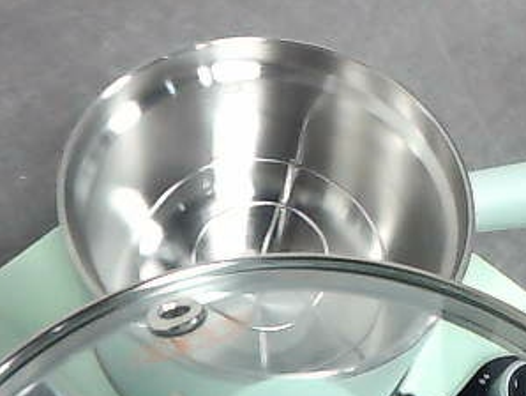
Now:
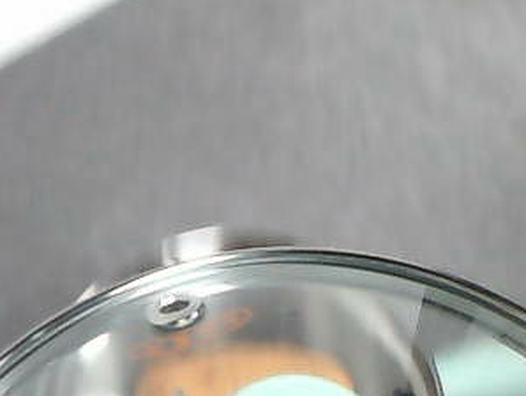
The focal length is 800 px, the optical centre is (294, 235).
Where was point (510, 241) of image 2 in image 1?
out of view
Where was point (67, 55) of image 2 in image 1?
out of view
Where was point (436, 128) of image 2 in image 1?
out of view
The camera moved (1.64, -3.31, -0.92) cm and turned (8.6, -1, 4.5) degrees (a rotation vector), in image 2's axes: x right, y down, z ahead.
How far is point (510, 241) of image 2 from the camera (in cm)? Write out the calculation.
Match in image 1: out of view, so can't triangulate
Estimated depth ~ 55.5 cm
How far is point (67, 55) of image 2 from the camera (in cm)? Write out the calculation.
Match in image 1: out of view, so can't triangulate
Estimated depth ~ 67.0 cm
